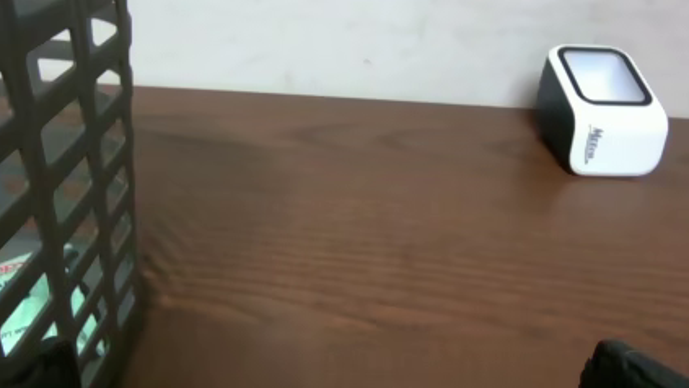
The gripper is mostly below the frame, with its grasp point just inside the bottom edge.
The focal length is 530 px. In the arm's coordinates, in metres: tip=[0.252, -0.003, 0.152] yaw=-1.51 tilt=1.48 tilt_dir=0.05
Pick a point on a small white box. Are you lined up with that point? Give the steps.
Small white box: at (601, 113)
Going straight down, the gripper lands: below the image
Gap right in the image ≈ 0.244 m
Gap up in the image ≈ 0.356 m
Image right, in the arm's axes = (cos(yaw), sin(yaw)) = (cos(-1.51), sin(-1.51)) = (0.061, -0.998)
Image up, in the arm's axes = (-sin(yaw), cos(yaw)) = (0.998, 0.061)
Move = gap right × image right + gap up × image up = 0.244 × (0.061, -0.998) + 0.356 × (0.998, 0.061) = (0.370, -0.222) m
Target = tip + move = (0.252, -0.003) + (0.370, -0.222) = (0.622, -0.225) m
Length of the move = √(0.370² + (-0.222)²) = 0.431 m
Lined up (within 0.02 m)? 0.431 ≥ 0.02, so no
